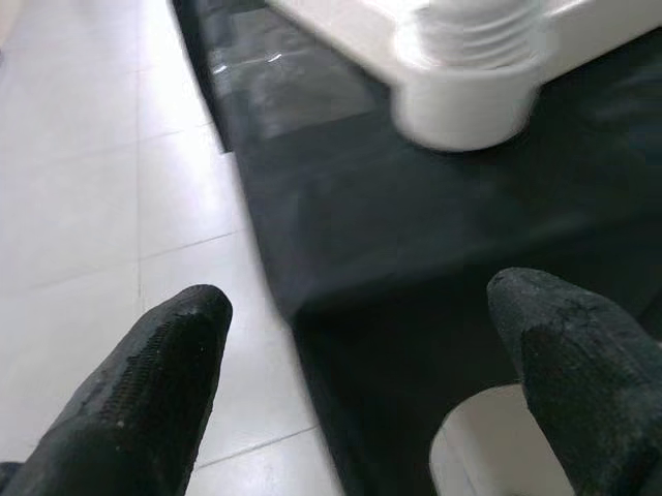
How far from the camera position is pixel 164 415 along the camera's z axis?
0.218 ft

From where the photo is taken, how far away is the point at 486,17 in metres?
0.15

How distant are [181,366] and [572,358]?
0.07 m

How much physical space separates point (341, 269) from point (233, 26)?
0.25 metres

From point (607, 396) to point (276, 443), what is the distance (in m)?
0.82

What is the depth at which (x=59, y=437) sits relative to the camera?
0.06 meters

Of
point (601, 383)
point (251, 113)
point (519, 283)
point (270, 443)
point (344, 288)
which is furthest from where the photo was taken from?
point (270, 443)

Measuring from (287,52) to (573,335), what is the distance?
0.27 metres

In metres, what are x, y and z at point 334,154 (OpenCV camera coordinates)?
(-0.001, -0.048, 0.215)

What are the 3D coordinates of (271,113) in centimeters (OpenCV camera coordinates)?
(-3.7, -7.9, 24.4)

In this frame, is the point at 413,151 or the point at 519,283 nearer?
the point at 519,283

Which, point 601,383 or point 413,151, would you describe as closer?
point 601,383

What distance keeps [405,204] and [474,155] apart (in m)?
0.04

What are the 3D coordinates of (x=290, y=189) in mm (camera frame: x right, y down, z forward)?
(-22, -29, 203)

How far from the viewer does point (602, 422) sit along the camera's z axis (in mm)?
61

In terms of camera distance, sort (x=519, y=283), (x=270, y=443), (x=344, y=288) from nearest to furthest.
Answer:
(x=519, y=283) → (x=344, y=288) → (x=270, y=443)

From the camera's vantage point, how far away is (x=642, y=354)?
0.06 meters

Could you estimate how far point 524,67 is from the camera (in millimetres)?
168

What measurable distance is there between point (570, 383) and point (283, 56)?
0.904ft

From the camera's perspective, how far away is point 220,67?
0.29 m

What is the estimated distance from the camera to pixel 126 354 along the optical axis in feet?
0.23

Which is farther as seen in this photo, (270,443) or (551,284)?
(270,443)

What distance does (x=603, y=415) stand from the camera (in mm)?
61
